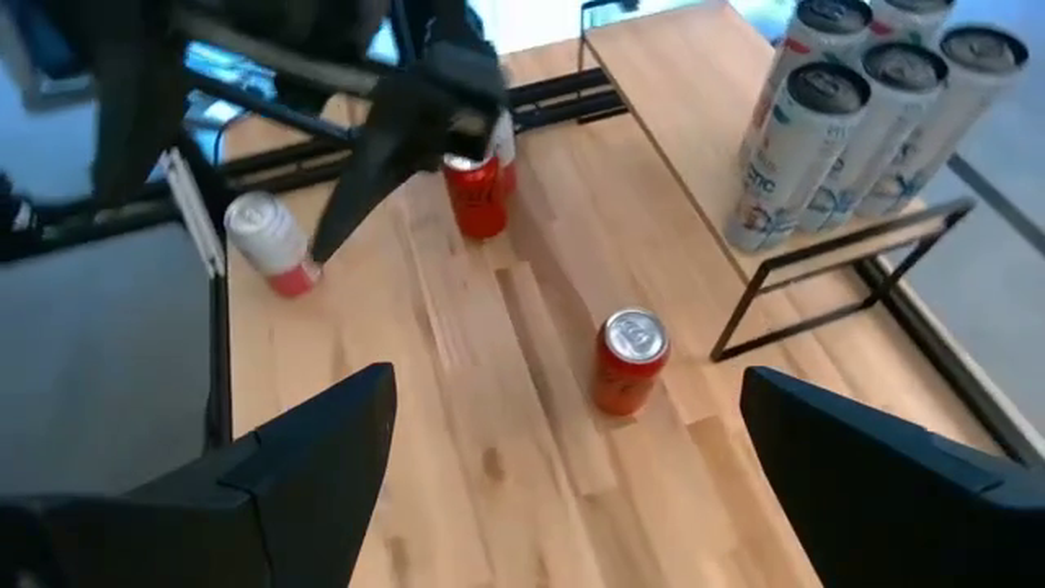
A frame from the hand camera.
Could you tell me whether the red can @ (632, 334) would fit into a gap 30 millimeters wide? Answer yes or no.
No
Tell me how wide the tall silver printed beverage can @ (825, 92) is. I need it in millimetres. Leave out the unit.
54
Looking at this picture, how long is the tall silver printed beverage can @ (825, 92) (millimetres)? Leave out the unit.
158
